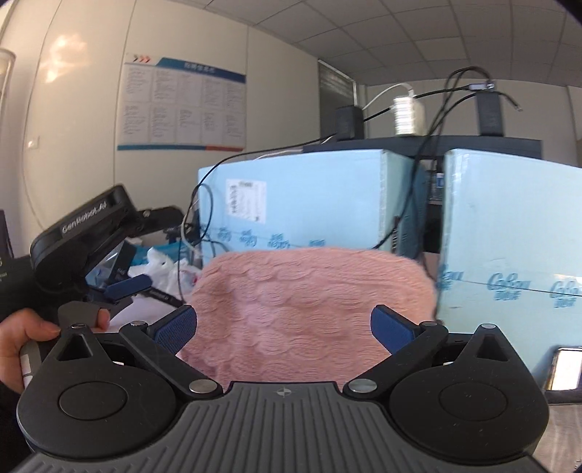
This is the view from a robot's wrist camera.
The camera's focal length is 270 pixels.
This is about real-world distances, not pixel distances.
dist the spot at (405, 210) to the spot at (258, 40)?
9.2 feet
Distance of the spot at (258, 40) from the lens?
7.3 feet
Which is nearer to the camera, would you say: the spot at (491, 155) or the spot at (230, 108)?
the spot at (491, 155)
